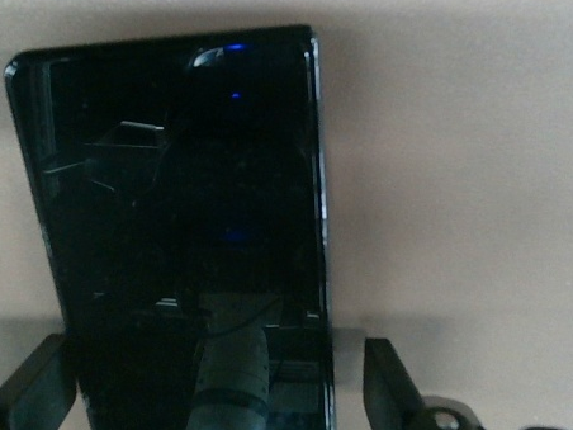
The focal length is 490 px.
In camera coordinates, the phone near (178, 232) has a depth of 11.9 centimeters.
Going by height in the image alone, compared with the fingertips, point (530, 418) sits lower.
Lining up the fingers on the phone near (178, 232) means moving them 0.9 centimeters to the left and 5.0 centimeters up.
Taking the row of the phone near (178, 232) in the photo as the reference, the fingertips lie below it.
